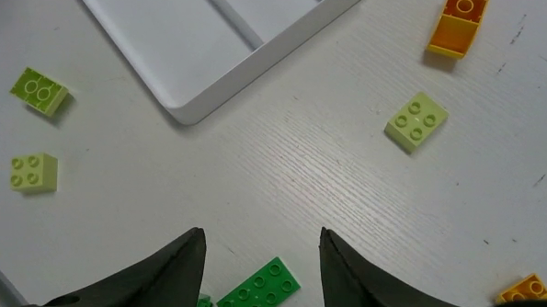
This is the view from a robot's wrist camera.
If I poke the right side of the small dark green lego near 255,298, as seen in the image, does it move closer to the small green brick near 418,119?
No
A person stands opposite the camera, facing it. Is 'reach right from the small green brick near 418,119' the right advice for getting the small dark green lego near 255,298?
Yes
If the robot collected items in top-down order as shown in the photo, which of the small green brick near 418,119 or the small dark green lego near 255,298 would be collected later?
The small dark green lego
